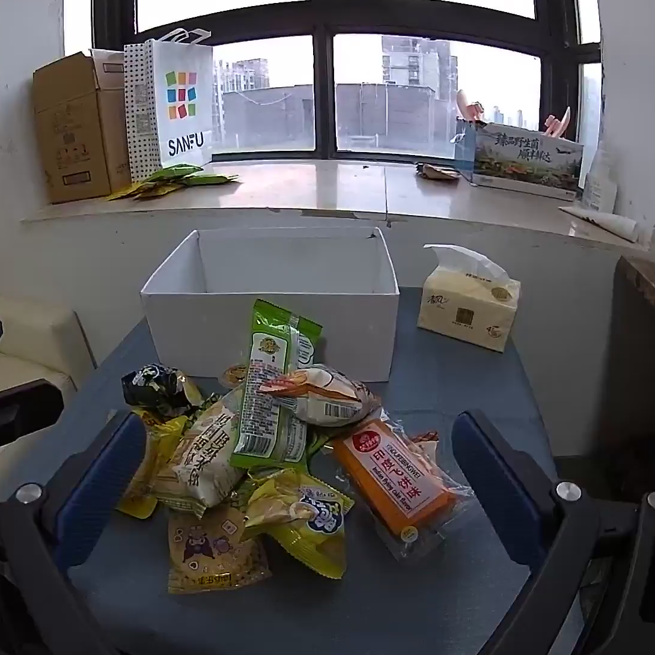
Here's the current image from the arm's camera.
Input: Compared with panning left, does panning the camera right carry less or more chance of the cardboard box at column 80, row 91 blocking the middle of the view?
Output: less
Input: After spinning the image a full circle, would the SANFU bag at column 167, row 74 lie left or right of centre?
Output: left
